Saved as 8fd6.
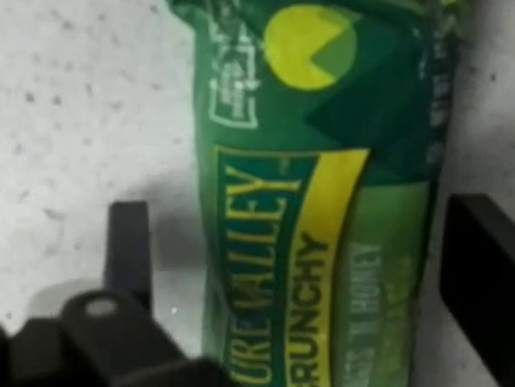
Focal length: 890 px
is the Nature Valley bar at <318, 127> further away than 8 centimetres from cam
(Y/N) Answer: Y
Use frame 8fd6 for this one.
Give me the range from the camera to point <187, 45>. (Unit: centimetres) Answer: 15.8
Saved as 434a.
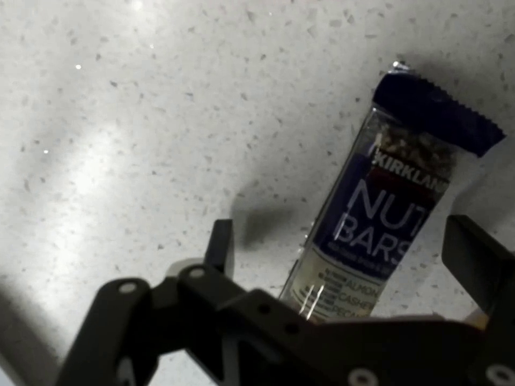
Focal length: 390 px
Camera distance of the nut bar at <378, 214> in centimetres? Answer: 14.3
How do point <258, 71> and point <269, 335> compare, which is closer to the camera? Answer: point <269, 335>
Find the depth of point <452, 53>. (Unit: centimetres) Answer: 14.5
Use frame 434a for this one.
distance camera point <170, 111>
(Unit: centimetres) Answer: 15.3
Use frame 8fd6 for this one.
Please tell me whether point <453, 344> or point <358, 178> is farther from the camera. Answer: point <453, 344>
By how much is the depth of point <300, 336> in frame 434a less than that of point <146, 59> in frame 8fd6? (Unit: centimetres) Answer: 7.8
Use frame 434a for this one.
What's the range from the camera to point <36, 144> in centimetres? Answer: 15.8
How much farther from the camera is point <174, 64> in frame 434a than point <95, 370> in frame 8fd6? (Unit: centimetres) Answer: 4.0
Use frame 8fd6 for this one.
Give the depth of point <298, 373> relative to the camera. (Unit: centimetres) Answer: 16.4
